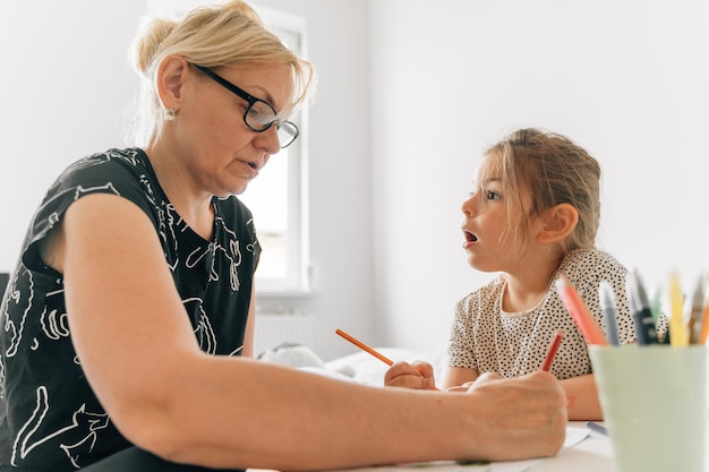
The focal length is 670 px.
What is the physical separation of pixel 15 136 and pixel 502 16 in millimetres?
2292

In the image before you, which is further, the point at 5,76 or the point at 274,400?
the point at 5,76

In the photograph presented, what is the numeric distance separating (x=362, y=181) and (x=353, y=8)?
3.60 feet

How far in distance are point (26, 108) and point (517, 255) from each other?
2.70m

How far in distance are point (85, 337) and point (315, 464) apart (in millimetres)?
222

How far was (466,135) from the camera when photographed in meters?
3.24

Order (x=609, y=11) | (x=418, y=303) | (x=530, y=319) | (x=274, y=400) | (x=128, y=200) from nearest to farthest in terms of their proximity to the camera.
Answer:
(x=274, y=400) → (x=128, y=200) → (x=530, y=319) → (x=609, y=11) → (x=418, y=303)

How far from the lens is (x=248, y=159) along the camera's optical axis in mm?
1046

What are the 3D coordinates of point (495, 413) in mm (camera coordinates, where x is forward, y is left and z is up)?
(611, -128, -161)

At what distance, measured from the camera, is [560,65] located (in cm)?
266

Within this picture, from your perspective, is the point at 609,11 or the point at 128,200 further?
the point at 609,11

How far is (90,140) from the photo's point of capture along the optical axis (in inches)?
129

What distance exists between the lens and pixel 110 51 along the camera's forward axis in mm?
3352

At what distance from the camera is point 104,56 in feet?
10.9

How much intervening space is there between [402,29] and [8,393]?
11.4ft

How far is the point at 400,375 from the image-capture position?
1033 millimetres

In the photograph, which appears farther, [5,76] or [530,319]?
[5,76]

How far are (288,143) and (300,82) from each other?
161 mm

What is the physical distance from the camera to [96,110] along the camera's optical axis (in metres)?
3.31

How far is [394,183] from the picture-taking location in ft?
12.9

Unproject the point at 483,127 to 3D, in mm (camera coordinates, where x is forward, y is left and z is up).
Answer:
(3119, -595, 503)

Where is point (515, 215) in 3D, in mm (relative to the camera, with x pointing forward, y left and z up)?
(1279, -306, 39)

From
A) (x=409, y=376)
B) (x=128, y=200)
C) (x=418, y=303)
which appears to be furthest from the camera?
(x=418, y=303)
